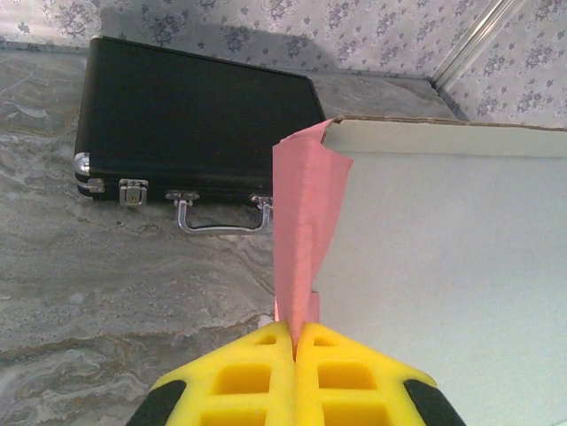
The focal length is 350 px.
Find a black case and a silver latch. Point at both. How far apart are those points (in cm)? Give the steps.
Black case: at (174, 123), depth ≈ 37.7 cm
Silver latch: at (133, 188), depth ≈ 34.0 cm
Gap in the image plane ≈ 7.8 cm
Depth gap = 37.7 − 34.0 = 3.7 cm
Straight-line distance = √(gap in the image plane² + depth gap²) = √(7.8² + 3.7²) = 8.6 cm
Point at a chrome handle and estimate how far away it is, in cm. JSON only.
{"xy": [183, 200], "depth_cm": 37.0}
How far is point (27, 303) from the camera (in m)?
0.295
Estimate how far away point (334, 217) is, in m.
0.095
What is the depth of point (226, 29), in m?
0.550
